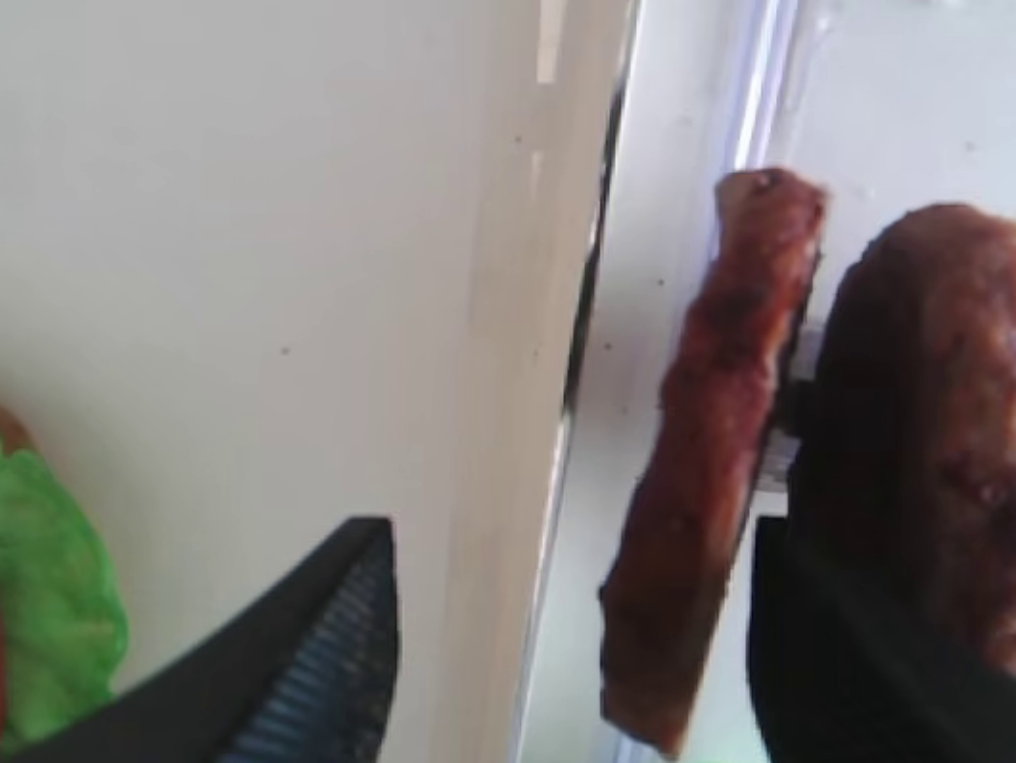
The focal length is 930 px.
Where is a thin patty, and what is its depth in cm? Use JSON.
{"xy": [708, 447], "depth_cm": 10.7}
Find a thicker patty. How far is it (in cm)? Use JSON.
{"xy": [953, 436], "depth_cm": 10.5}
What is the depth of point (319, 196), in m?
0.189
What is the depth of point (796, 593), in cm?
10.0
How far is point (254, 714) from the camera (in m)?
0.074
